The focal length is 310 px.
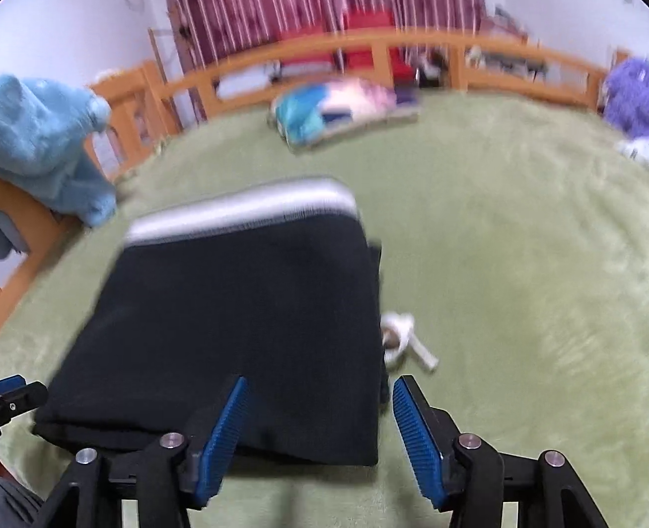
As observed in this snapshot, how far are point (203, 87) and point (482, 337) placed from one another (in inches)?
47.65

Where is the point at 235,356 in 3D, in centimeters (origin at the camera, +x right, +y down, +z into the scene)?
(-5.8, 5.9, 18.7)

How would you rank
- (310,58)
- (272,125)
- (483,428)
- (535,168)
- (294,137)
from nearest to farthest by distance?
1. (483,428)
2. (535,168)
3. (294,137)
4. (272,125)
5. (310,58)

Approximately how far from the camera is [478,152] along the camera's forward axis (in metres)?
0.517

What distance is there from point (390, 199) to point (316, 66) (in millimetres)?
1681

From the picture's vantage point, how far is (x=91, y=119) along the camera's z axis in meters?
0.483

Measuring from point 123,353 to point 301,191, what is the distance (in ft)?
0.725

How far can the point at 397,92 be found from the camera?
2.245 feet

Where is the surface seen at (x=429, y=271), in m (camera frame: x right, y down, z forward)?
(0.104, 0.005, 0.293)

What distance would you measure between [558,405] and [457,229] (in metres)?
0.230

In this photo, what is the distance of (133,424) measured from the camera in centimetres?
15.5

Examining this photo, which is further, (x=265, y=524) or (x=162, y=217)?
(x=162, y=217)

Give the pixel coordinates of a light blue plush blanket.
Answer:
[31,138]

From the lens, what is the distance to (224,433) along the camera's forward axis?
7.8 centimetres

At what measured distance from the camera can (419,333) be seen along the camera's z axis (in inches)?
9.39

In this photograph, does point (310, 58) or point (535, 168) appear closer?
point (535, 168)

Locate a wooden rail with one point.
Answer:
(415, 36)

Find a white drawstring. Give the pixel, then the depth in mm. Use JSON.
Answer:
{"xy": [401, 342], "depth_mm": 215}

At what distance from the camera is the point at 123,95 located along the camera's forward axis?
813mm

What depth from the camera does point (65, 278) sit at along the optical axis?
1.476 feet
